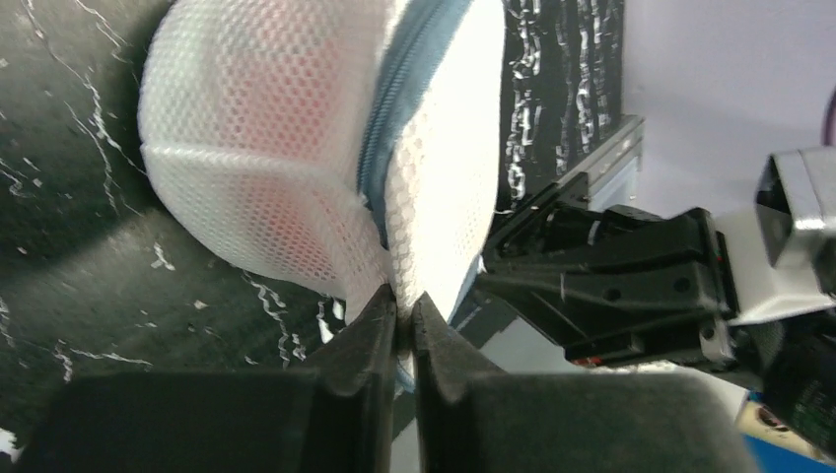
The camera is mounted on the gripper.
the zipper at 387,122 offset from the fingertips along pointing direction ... 1.2 cm
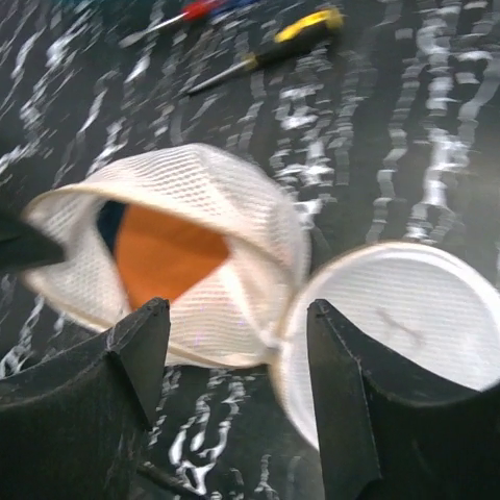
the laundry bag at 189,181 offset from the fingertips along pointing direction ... 13.5 cm
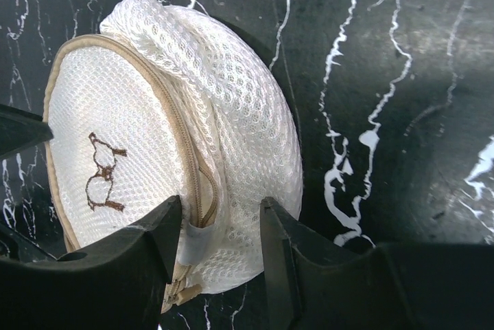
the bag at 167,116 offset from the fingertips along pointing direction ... 2.5 cm
